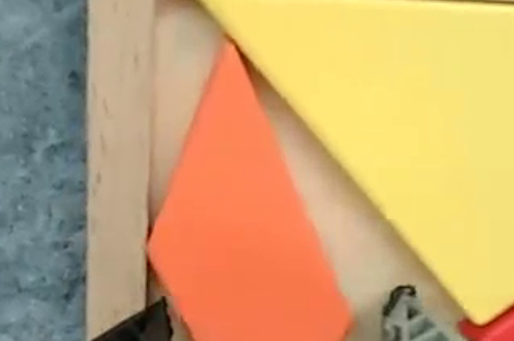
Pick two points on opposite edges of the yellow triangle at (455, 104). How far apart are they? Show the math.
Real size ≈ 4.3 cm
Endpoints: (445, 288), (462, 2)
Apparent size = √((462 − 445)² + (288 − 2)²) = 287 px
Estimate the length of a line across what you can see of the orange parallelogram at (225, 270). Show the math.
Real size ≈ 2.6 cm
Endpoints: (167, 295), (314, 233)
Apparent size = √((314 − 167)² + (295 − 233)²) = 160 px
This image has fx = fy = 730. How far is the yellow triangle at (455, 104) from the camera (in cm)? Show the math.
Depth = focal length × real size ÷ apparent size = 730 × 4.3 ÷ 287 = 10.9 cm
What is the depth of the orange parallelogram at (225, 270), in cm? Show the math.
Depth = focal length × real size ÷ apparent size = 730 × 2.6 ÷ 160 = 11.9 cm
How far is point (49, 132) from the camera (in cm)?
11.8
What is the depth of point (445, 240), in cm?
11.2
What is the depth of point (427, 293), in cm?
12.3
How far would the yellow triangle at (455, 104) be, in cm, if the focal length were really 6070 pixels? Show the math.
Depth = focal length × real size ÷ apparent size = 6070 × 4.3 ÷ 287 = 90.9 cm
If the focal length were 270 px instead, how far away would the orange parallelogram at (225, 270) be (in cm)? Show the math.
Depth = focal length × real size ÷ apparent size = 270 × 2.6 ÷ 160 = 4.4 cm
